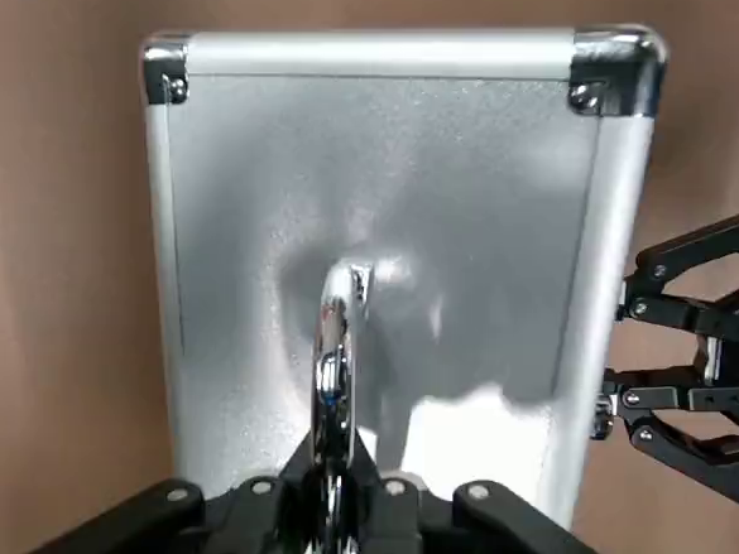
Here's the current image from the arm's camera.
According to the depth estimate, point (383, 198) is 155 mm from the camera.
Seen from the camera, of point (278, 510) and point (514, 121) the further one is point (514, 121).
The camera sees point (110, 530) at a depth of 92 mm.
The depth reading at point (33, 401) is 351 mm.
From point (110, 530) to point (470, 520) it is 70 mm.
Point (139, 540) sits 90 mm from the camera.
